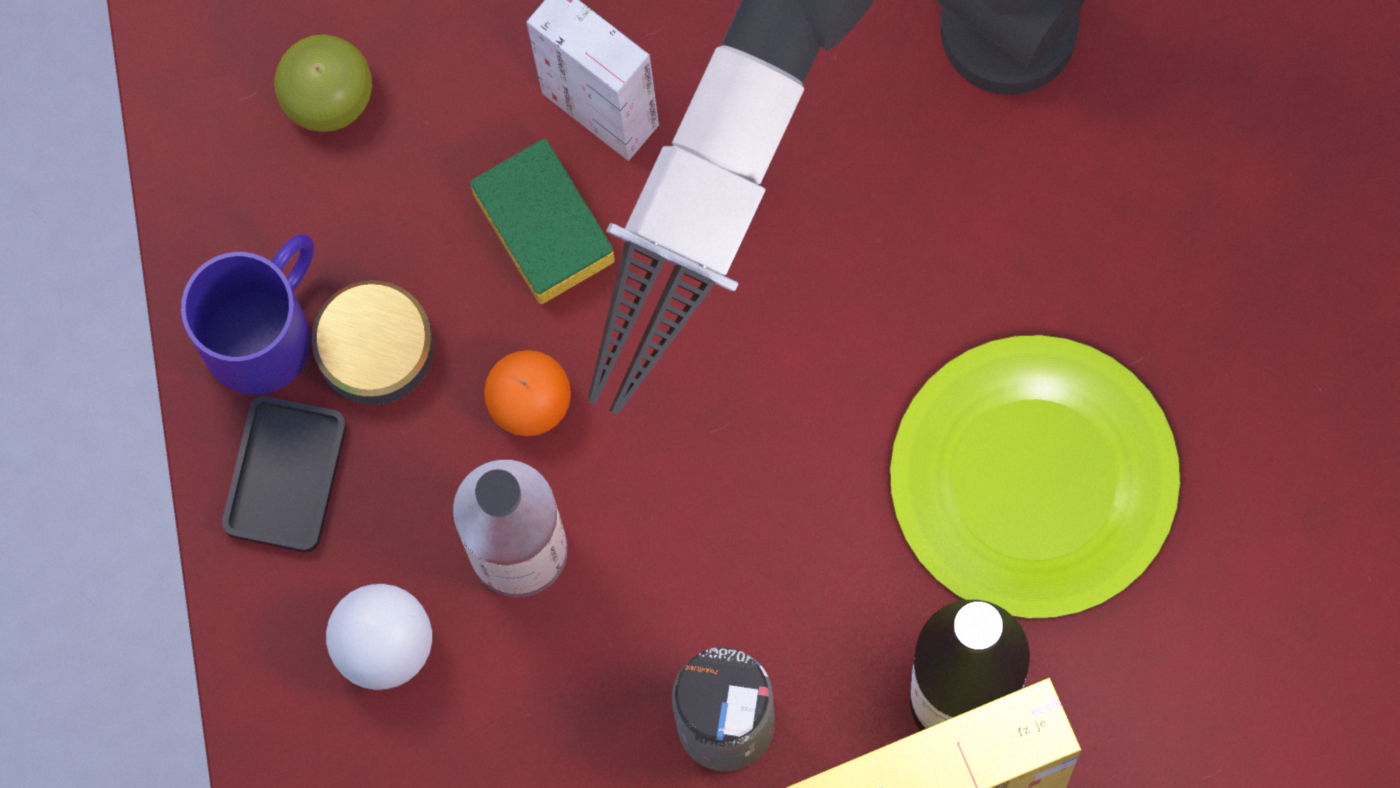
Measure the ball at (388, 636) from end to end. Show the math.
Real span ≈ 7.3 cm
Endpoints: (326, 636), (431, 636)
Span in the image = 431 - 326 = 105 px
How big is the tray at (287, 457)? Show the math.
Real span ≈ 10.5 cm
Endpoints: (267, 544), (301, 403)
Span in the image = sqrt((301 - 267)^2 + (544 - 403)^2) = 145 px
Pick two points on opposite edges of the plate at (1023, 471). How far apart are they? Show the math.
Real span ≈ 20.3 cm
Endpoints: (898, 430), (1171, 521)
Span in the image = sqrt((1171 - 898)^2 + (521 - 430)^2) = 288 px
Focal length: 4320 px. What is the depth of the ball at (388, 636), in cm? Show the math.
Depth = focal length * real span / span in the image = 4320 * 7.3 / 105 = 300.3 cm
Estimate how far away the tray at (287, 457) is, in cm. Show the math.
Depth = focal length * real span / span in the image = 4320 * 10.5 / 145 = 312.8 cm
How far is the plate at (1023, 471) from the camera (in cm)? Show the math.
Depth = focal length * real span / span in the image = 4320 * 20.3 / 288 = 304.5 cm
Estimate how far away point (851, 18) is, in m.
2.751
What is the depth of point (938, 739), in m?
2.729
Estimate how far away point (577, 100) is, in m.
3.081
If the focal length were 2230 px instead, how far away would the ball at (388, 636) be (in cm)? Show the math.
Depth = focal length * real span / span in the image = 2230 * 7.3 / 105 = 155.0 cm
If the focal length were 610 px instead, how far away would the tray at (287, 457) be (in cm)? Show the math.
Depth = focal length * real span / span in the image = 610 * 10.5 / 145 = 44.2 cm
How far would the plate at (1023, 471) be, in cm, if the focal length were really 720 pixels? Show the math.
Depth = focal length * real span / span in the image = 720 * 20.3 / 288 = 50.8 cm
